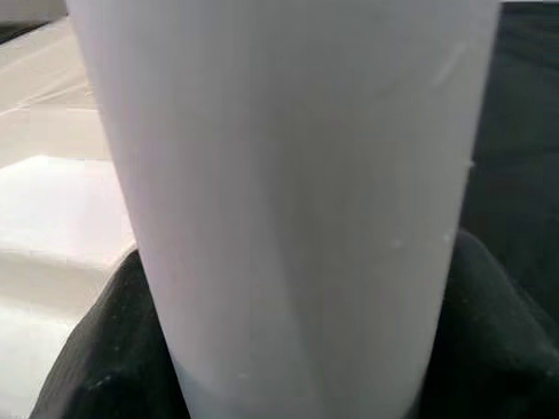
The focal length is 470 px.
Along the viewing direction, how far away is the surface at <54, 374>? ~2.3in.
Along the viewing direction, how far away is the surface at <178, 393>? ~2.5in.
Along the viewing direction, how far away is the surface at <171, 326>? ~2.3in.
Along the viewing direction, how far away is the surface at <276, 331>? ~2.1in.
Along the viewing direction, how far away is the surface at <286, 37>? ~1.7in.
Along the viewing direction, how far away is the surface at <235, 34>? ~1.7in.
